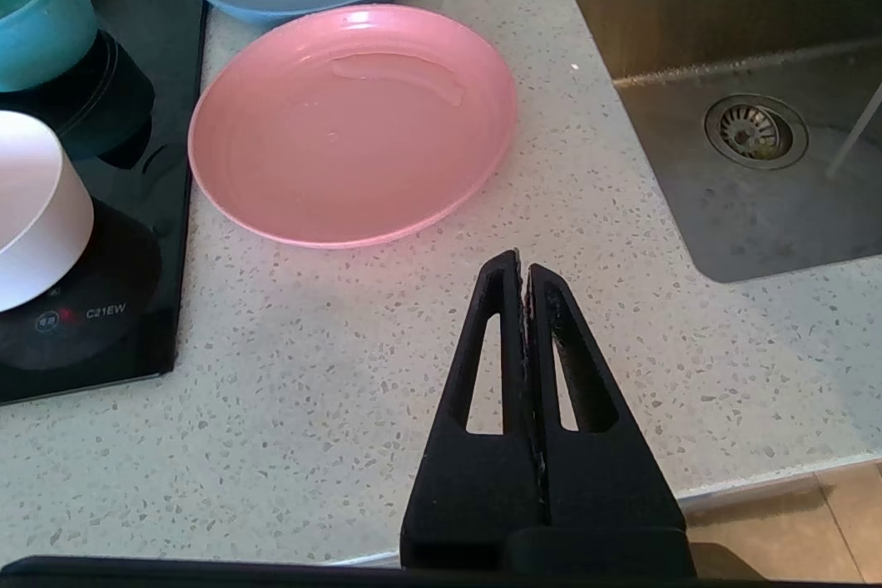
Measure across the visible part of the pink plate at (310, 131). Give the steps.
Real size ≈ 20.0 cm
Opposite edges: (189, 145), (515, 108)
Size in pixels = √((515 − 189)² + (145 − 108)²) = 328 px
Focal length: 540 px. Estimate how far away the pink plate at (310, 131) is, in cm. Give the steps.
Depth = focal length × real size ÷ size in pixels = 540 × 20.0 ÷ 328 = 32.9 cm
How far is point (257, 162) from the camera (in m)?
0.34
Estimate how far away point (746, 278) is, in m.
0.30
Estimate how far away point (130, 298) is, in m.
0.31
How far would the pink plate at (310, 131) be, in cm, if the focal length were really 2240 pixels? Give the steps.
Depth = focal length × real size ÷ size in pixels = 2240 × 20.0 ÷ 328 = 136.6 cm
